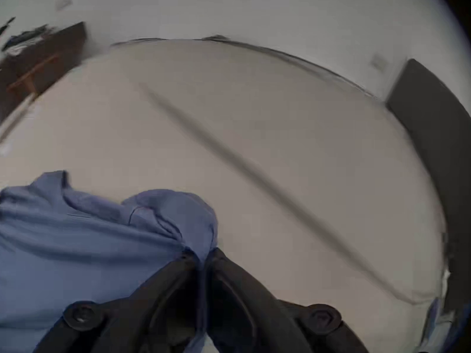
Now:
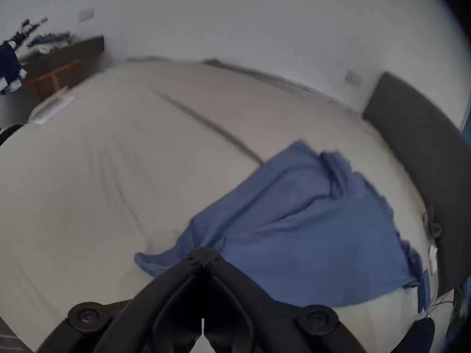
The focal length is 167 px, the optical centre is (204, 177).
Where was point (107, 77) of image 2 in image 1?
[82, 71]
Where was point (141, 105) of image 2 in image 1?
[109, 117]
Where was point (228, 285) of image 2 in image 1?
on the gripper
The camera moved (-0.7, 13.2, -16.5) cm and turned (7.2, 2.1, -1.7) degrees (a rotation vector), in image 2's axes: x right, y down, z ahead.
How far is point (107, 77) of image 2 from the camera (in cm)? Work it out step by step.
Same point in image 1: (82, 71)
Lens distortion: too large to triangulate
Estimated depth ~ 67.8 cm
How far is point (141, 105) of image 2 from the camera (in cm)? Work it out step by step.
Same point in image 1: (109, 117)
Lens distortion: too large to triangulate
Estimated depth ~ 47.0 cm
